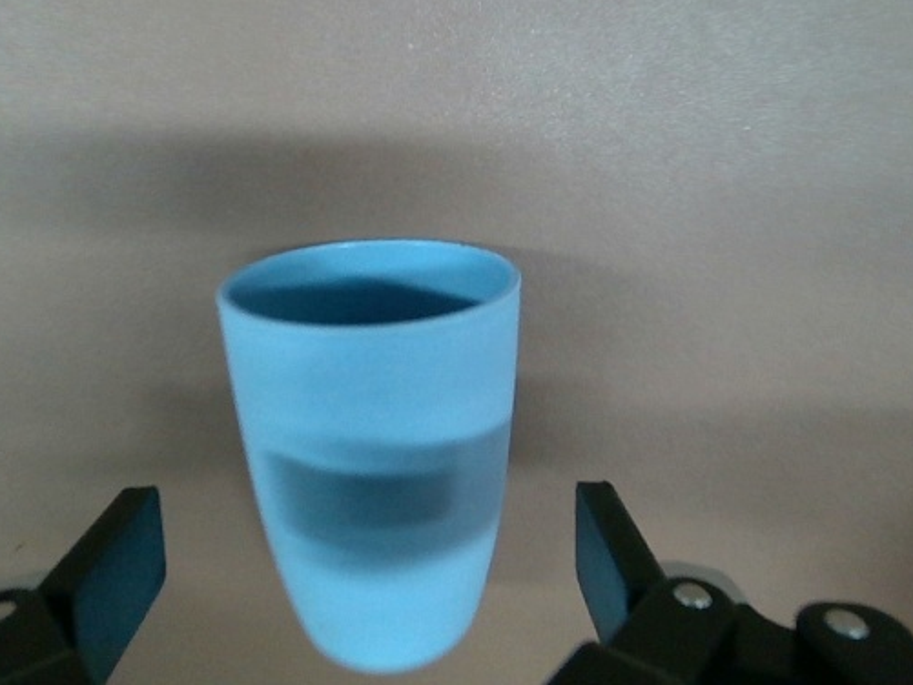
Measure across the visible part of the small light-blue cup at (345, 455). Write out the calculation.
Actual size ≈ 7.0 cm
Edges: (248, 455), (507, 455)
Size in pixels = 507 - 248 = 259 px
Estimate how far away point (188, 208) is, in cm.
21.7
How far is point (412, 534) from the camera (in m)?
0.176
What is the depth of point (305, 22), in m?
0.206
